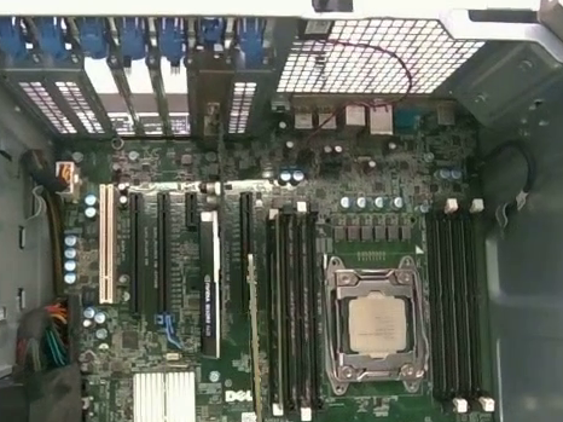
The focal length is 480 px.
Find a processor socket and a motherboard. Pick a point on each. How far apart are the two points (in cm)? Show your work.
Processor socket: pixel (373, 306), depth ≈ 35.6 cm
Motherboard: pixel (279, 290), depth ≈ 35.8 cm
Difference across the image ≈ 7.1 cm
Depth difference = 35.8 − 35.6 = 0.2 cm
Total distance = √(difference across the image² + depth difference²) = √(7.1² + 0.2²) = 7.1 cm
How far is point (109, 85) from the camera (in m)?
0.274
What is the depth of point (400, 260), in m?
0.367
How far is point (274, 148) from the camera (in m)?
0.369
